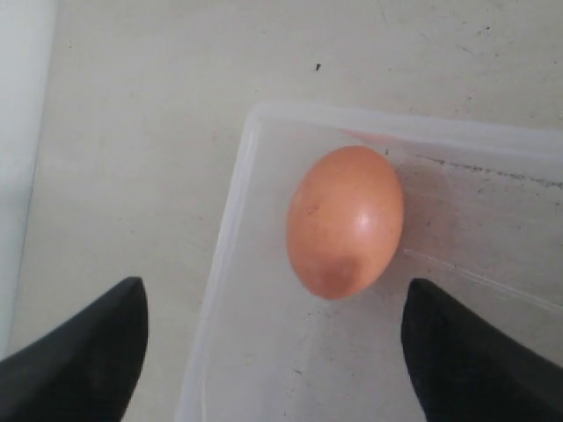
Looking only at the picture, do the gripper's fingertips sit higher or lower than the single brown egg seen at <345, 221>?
lower
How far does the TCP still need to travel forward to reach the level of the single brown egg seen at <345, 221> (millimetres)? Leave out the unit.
26
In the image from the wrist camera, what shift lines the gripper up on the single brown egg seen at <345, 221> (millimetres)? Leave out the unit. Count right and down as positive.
[22, -15]
